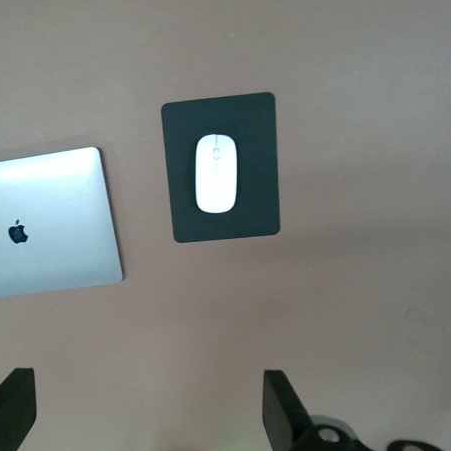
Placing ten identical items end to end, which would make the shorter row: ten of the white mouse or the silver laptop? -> the white mouse
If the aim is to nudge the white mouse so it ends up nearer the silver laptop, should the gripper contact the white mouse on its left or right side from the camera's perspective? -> right
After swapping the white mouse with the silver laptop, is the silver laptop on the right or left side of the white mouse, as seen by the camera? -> right
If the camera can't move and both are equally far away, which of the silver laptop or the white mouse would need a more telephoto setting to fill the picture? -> the white mouse
